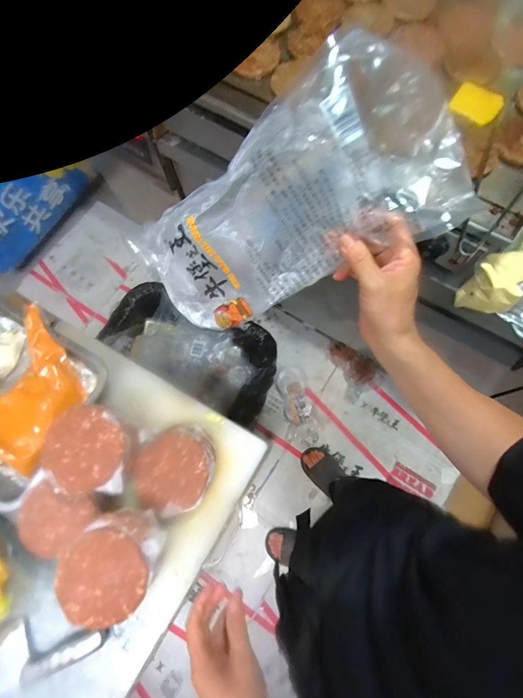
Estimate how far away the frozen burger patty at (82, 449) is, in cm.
46.1
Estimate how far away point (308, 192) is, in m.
0.32
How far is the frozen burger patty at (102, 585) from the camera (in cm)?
42.4
